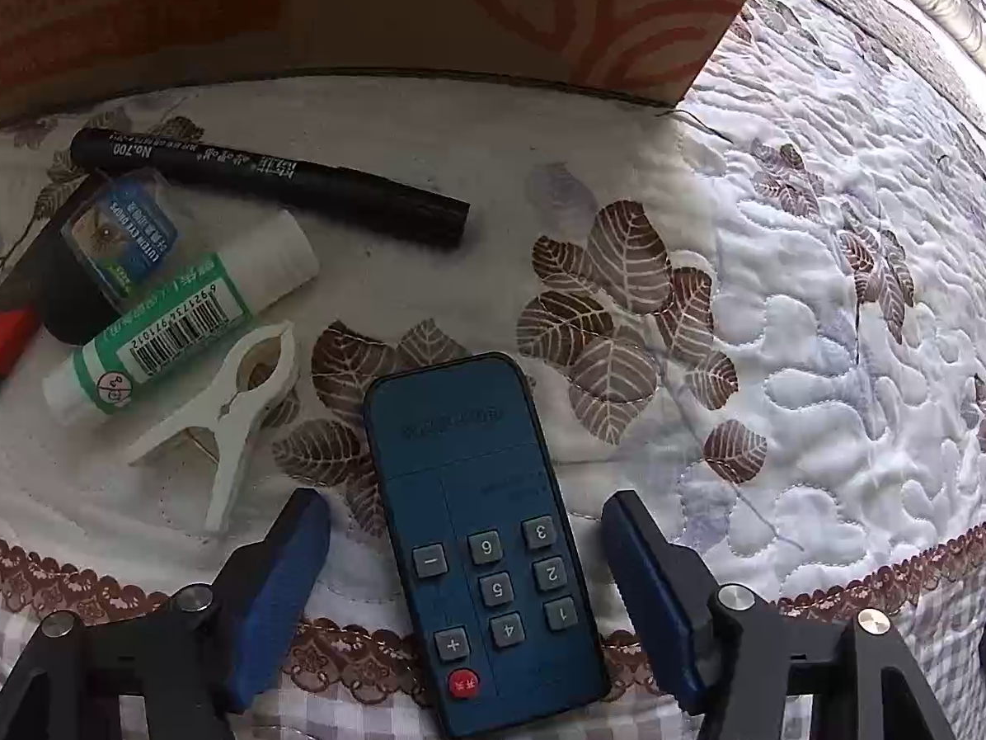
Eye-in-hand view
* **grip width for the blue remote control:** 1.5 inches.
* **distance camera to the blue remote control:** 4.3 inches.
